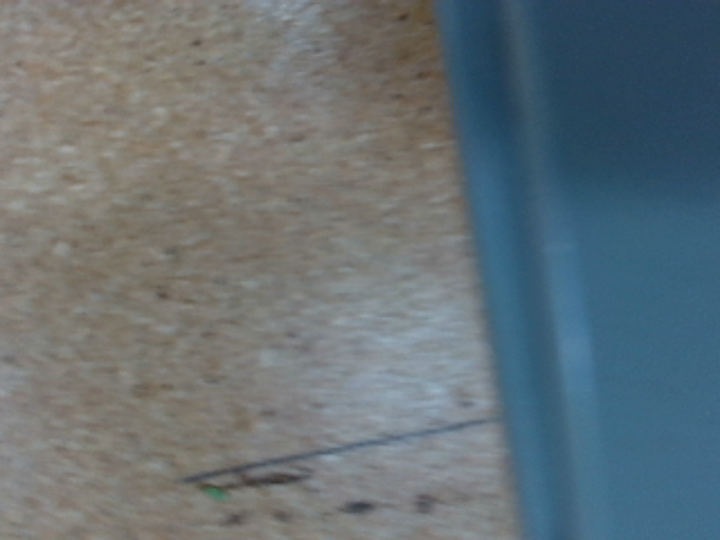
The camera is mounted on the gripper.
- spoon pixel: Not visible
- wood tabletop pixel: 226,248
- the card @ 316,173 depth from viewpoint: Card not visible
